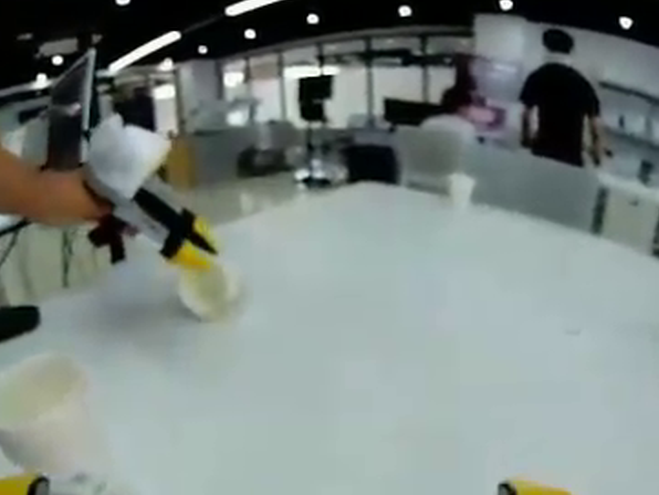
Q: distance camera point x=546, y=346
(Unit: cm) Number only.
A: 40.2
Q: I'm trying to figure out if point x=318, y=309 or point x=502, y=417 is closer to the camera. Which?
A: point x=502, y=417
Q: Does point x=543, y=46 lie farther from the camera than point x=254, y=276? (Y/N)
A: Y
